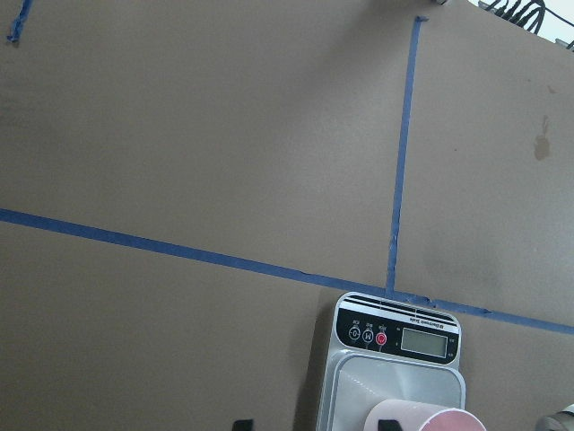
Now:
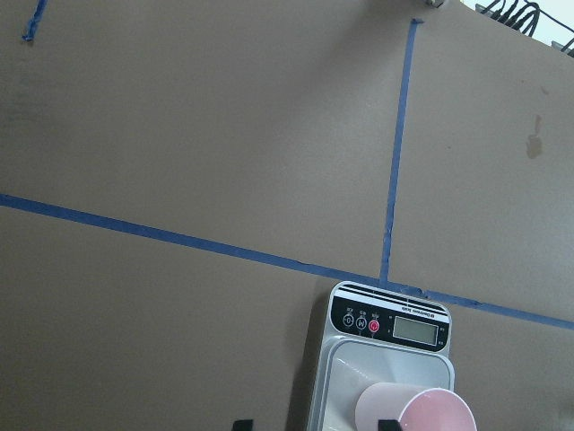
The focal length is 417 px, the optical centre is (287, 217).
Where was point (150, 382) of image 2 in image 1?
[146, 404]
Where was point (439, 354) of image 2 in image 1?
[449, 367]
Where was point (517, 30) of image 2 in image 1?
[522, 27]
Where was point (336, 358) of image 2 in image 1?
[343, 374]
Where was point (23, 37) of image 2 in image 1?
[8, 37]
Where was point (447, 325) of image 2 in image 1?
[456, 336]
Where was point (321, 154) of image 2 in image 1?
[324, 159]
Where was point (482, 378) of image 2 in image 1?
[492, 389]
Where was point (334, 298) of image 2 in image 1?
[340, 310]
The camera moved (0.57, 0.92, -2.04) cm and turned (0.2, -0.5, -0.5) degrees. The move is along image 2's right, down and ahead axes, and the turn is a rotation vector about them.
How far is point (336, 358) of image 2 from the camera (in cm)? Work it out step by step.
Match in image 1: (343, 374)
Lens distortion: small
Corrected for the turn = (343, 374) rotated by (-0.2, 0.5, 0.5) degrees = (345, 376)
Disparity in y = 376 - 358 = 18 px
Pixels from centre = 376 - 217 = 159 px
Depth = (focal length · move down - pixels from centre · move ahead) / disparity = (417 · 0.92 - 159 · (-2.04)) / 18 = (383.64 - (-324.36)) / 18 = 708 / 18 = 39.3 cm
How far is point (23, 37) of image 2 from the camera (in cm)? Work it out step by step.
Match in image 1: (8, 37)
Lens distortion: small
Corrected for the turn = (8, 37) rotated by (-0.2, 0.5, 0.5) degrees = (15, 37)
Disparity in x = 15 - 23 = -8 px, too small to triangulate
Estimated depth ≈ 38.0 cm
